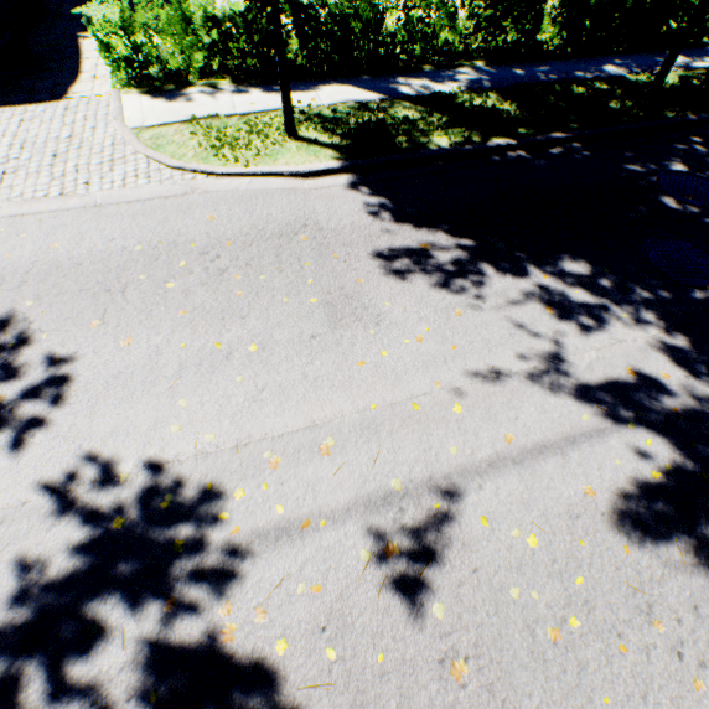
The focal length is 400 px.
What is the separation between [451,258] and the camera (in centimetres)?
563

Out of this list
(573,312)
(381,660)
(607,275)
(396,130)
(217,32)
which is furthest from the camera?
(217,32)

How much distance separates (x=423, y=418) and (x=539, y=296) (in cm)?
250

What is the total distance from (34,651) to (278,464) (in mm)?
2218

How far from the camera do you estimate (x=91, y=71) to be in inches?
337

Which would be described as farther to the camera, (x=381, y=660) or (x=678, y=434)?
(x=678, y=434)

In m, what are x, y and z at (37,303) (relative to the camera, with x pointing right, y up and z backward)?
(-3.88, 0.64, -5.04)

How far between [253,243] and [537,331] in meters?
4.04

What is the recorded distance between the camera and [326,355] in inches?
185

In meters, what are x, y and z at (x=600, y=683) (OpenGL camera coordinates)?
(1.92, -2.55, -3.04)

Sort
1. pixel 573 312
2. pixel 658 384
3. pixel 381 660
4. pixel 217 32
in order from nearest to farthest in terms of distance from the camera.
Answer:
pixel 381 660 < pixel 658 384 < pixel 573 312 < pixel 217 32

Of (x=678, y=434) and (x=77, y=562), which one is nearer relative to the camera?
(x=77, y=562)

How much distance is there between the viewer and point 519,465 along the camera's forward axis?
398cm

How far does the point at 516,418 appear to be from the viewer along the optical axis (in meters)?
4.26

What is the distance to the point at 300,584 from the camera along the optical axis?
342 cm

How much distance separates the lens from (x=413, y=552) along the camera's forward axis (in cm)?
356

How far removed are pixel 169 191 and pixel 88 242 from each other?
1436 mm

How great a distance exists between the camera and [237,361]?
15.2 ft

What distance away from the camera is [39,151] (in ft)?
22.2

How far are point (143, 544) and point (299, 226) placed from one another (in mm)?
4412

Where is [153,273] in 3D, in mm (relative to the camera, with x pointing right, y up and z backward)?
(-2650, 1078, -5353)

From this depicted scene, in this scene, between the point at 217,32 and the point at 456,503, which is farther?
the point at 217,32

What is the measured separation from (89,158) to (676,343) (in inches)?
362
